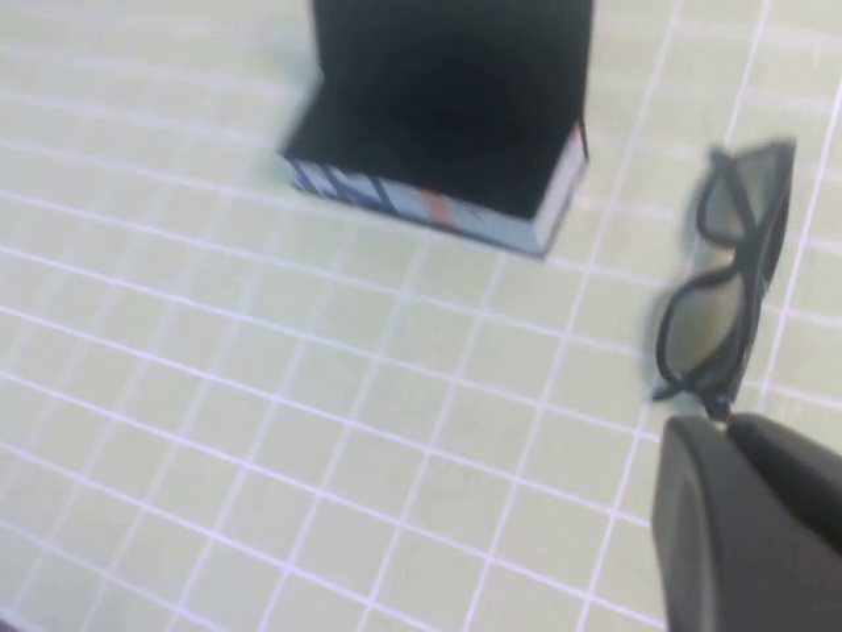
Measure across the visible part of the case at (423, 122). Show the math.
True size ≈ 16.9 cm
Edge pixels: (302, 117), (584, 129)
Apparent size = √((584 − 302)² + (129 − 117)²) = 282 px
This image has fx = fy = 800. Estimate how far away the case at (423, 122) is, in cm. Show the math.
Depth = focal length × true size / apparent size = 800 × 16.9 / 282 = 47.9 cm
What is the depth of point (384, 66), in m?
0.444
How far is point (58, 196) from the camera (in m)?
0.579
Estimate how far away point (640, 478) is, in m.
0.389
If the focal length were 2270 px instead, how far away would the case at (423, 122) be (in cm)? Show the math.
Depth = focal length × true size / apparent size = 2270 × 16.9 / 282 = 136.0 cm
